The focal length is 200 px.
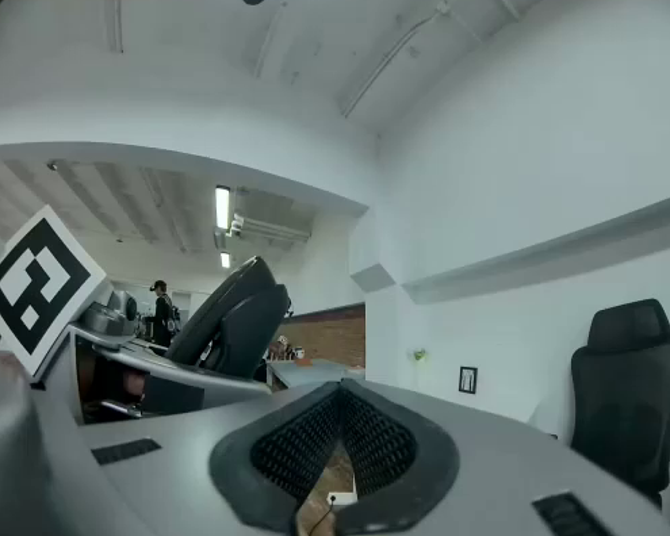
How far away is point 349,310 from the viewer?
89.95 inches

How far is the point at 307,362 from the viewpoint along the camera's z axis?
2.115m

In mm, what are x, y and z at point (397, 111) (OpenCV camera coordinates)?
(600, -1569, 1719)

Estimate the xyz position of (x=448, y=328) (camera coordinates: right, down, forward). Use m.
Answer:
(0.734, 0.386, 1.175)

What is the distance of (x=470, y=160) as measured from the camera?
1031 mm

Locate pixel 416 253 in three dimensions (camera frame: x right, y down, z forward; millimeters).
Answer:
(560, -102, 1349)

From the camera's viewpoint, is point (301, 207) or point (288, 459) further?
point (301, 207)

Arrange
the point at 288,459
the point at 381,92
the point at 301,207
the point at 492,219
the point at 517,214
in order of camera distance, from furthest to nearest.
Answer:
the point at 301,207 → the point at 381,92 → the point at 492,219 → the point at 517,214 → the point at 288,459

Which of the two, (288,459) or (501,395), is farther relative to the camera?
(501,395)

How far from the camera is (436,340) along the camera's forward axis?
1234 millimetres

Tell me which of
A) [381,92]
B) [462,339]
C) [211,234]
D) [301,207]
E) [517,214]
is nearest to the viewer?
[517,214]

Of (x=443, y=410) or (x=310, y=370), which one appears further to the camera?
(x=310, y=370)

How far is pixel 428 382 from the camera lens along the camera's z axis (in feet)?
3.934

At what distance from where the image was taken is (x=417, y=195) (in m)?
1.414

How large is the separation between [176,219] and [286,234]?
2696 mm

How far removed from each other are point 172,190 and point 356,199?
3.483 m

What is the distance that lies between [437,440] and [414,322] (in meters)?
1.496

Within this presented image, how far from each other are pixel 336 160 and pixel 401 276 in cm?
109.1

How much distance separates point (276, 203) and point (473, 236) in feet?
9.701

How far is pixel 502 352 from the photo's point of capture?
2.753 feet

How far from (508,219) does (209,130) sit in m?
1.883

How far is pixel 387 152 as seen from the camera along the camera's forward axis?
184.7cm

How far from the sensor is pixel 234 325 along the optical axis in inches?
5.59
